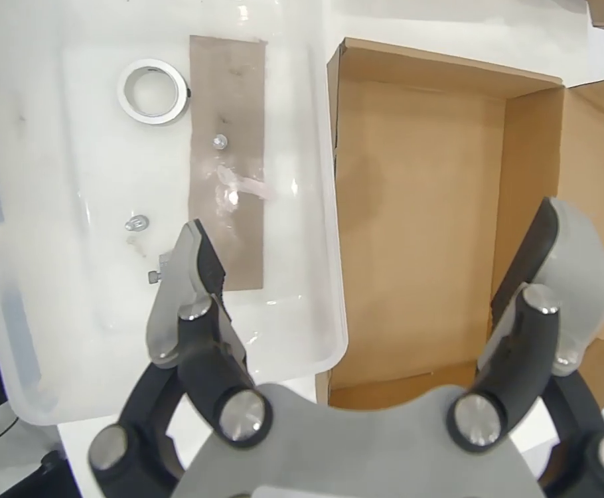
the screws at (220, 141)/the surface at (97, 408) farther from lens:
screws at (220, 141)
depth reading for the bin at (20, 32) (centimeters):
23.3
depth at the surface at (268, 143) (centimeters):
28.2
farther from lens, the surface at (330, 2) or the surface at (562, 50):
surface at (562, 50)
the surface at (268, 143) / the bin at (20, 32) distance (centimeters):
20.4
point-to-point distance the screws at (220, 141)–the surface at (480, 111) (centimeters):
26.2
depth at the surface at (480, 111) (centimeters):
29.5
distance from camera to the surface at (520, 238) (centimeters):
30.0
